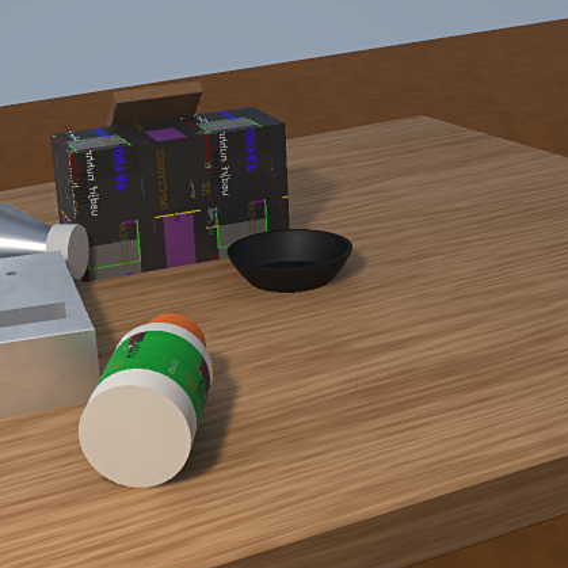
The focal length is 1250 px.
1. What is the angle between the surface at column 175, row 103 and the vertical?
46°
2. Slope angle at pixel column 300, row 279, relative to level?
57°
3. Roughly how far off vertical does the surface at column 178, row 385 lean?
43°
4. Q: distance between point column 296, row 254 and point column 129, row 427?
10.4 in
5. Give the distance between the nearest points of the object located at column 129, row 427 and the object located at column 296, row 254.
4.4 in
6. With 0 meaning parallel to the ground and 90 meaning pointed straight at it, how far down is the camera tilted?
20°
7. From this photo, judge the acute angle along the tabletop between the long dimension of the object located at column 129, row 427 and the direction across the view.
85°
